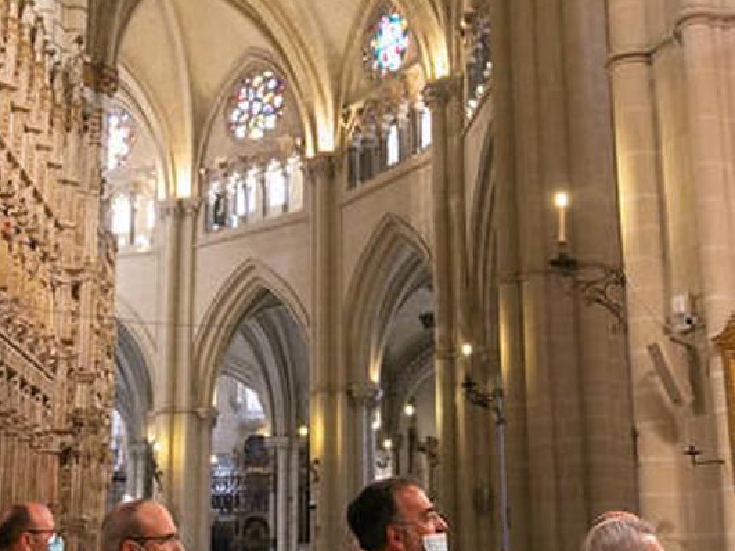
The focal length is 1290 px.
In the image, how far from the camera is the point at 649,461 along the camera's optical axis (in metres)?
9.27

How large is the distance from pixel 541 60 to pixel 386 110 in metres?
13.8

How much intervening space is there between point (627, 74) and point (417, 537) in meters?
7.06

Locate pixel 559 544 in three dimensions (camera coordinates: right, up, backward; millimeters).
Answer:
(2308, -3255, -15955)

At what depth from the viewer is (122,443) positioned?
41.0 meters

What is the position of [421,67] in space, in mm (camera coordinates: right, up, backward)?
(1191, 4685, -29010)

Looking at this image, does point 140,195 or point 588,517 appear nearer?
point 588,517

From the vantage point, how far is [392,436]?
3878 centimetres

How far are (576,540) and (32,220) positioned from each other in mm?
8124

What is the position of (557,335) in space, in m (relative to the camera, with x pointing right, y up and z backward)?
(2.39, -0.76, -16.68)

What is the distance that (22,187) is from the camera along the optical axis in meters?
16.5

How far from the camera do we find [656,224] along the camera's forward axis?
9.83 metres

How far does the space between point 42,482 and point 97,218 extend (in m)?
5.56

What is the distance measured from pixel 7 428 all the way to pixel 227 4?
1999 cm

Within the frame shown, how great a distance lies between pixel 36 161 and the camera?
17528 millimetres

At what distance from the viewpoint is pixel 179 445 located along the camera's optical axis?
33489mm

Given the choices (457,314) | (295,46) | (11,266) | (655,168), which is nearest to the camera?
(655,168)

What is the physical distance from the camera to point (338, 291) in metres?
31.8

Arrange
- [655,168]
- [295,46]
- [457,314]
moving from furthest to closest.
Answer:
[295,46] > [457,314] > [655,168]

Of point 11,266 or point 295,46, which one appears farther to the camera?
point 295,46

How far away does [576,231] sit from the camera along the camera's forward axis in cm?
1650

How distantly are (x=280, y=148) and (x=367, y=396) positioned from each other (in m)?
7.28

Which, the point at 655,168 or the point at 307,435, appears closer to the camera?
the point at 655,168
